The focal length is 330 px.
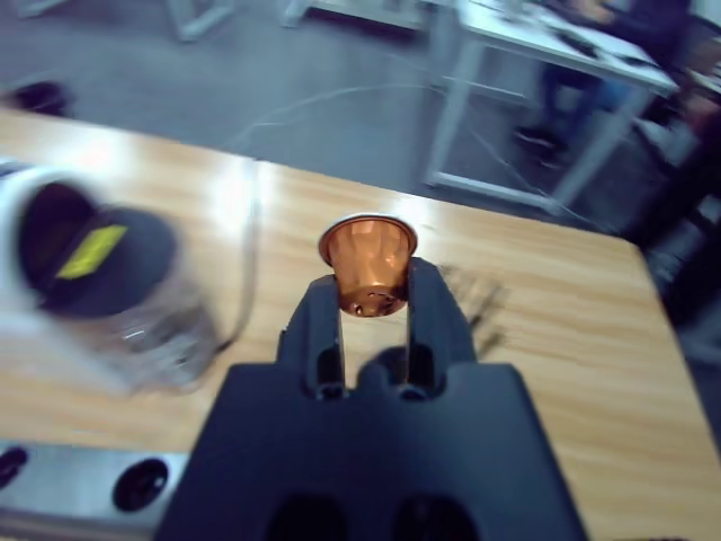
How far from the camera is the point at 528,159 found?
6.998ft

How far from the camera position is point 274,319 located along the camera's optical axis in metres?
0.41

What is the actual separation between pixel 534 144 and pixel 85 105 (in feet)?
8.74

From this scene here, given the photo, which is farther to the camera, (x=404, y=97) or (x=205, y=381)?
(x=404, y=97)

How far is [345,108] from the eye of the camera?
7.008 ft

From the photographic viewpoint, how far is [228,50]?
235.9 cm

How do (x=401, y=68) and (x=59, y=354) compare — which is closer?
(x=59, y=354)

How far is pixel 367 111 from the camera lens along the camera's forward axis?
7.124 ft

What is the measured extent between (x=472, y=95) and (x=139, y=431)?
114.57 inches

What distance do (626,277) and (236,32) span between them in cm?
313.7

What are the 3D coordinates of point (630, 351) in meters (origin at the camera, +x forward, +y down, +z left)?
(0.472, 0.091, -0.370)

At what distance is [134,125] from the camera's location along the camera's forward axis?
1722mm

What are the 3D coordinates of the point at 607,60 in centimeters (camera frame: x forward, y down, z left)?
(129.4, -89.7, -94.0)

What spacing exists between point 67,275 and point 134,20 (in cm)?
334.3

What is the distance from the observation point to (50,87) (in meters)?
1.35

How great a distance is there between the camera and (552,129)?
208.7 cm

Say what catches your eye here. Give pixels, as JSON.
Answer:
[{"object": "orange capsule", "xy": [368, 259]}]

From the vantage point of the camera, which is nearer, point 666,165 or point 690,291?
point 690,291
